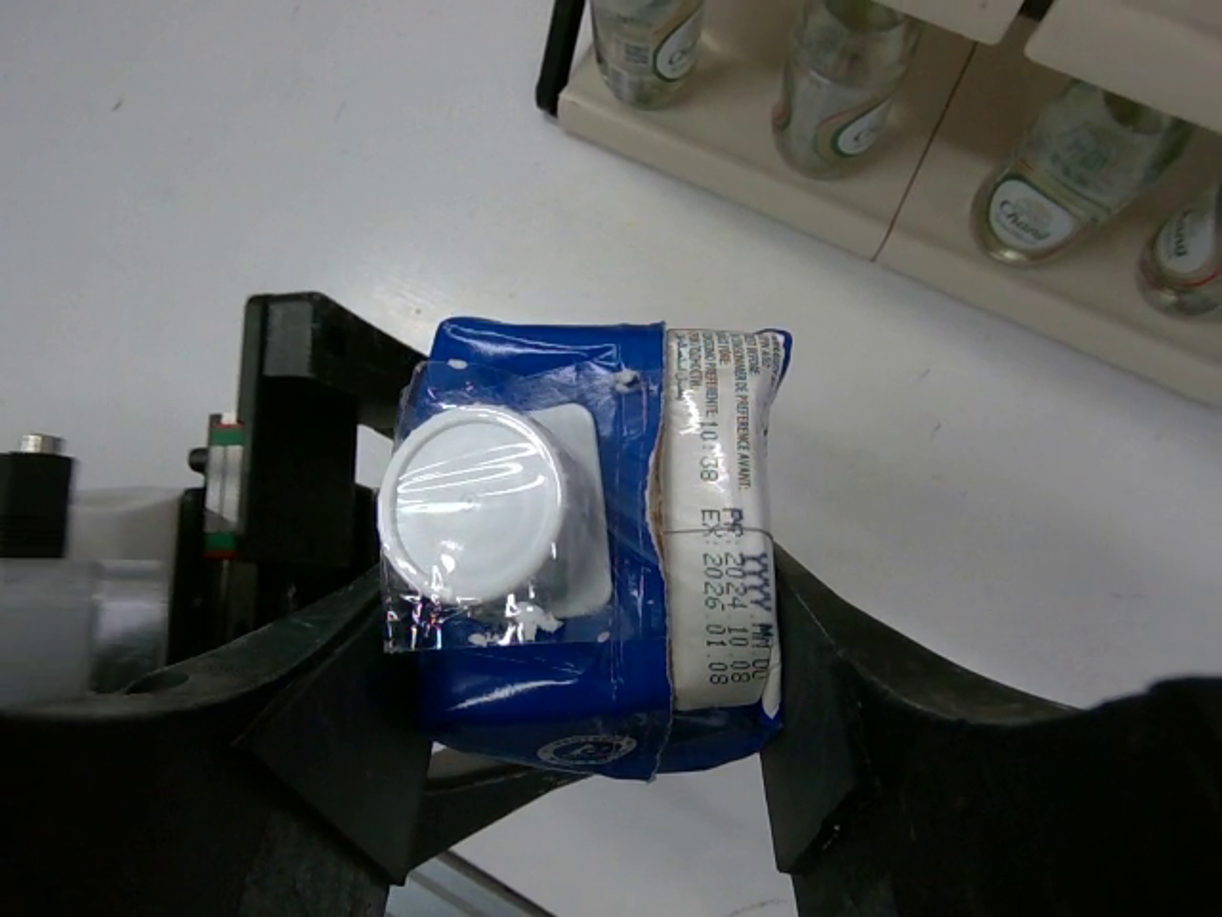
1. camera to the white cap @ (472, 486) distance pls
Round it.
10 cm
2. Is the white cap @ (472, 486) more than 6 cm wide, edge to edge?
no
